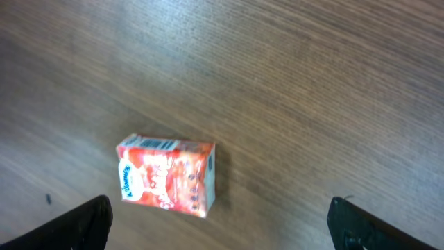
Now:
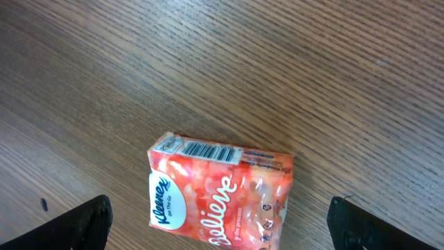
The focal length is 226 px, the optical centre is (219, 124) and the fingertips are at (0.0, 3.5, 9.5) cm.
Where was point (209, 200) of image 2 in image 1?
[155, 176]
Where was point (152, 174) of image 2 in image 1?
[120, 162]
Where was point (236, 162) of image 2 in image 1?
[172, 149]
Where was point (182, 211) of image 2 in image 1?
[140, 186]
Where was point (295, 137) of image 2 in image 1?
[215, 131]
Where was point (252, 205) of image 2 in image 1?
[181, 176]
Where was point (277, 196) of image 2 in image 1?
[196, 169]
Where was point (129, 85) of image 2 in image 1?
[105, 103]
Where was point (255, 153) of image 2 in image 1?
[187, 143]
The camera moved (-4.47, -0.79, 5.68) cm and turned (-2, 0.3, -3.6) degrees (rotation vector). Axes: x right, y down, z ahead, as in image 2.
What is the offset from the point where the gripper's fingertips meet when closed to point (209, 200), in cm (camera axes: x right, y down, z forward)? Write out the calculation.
In image 1: (155, 176)
Lens distortion: small
Corrected for the turn = (155, 176) rotated by (2, -0.3, 3.6) degrees = (151, 164)
Disparity in x = 151 - 209 = -58 px
Pixels from centre = 151 - 219 = -68 px
Depth = (focal length * move right - pixels from centre * move ahead) / disparity = (226 * (-4.47) - (-68) * 5.68) / (-58) = (-1010.22 - (-386.24)) / (-58) = -623.98 / (-58) = 10.8 cm
Right of the camera = (x - centre x) * depth / focal length = (209 - 219) * 10.8 / 226 = -0.5 cm
Down from the camera = (y - centre y) * depth / focal length = (200 - 124) * 10.8 / 226 = 3.6 cm
From the fingertips = (right, down, depth) - fingertips = (-0.5, 3.6, 10.8) - (0.0, 3.5, 9.5) = (-0.5, 0.1, 1.3) cm
Between the fingers? maybe
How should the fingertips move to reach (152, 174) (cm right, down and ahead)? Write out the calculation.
In image 1: (120, 162)
Lens distortion: small
Corrected for the turn = (120, 162) rotated by (2, -0.3, 3.6) degrees = (117, 148)
Disparity in x = 117 - 152 = -35 px
Pixels from centre = 117 - 219 = -102 px
Depth = (focal length * move right - pixels from centre * move ahead) / disparity = (226 * (-4.47) - (-102) * 5.68) / (-35) = (-1010.22 - (-579.36)) / (-35) = -430.86 / (-35) = 12.3 cm
Right of the camera = (x - centre x) * depth / focal length = (152 - 219) * 12.3 / 226 = -3.6 cm
Down from the camera = (y - centre y) * depth / focal length = (174 - 124) * 12.3 / 226 = 2.7 cm
From the fingertips = (right, down, depth) - fingertips = (-3.6, 2.7, 12.3) - (0.0, 3.5, 9.5) = (-3.6, -0.8, 2.8) cm
Between the fingers? no
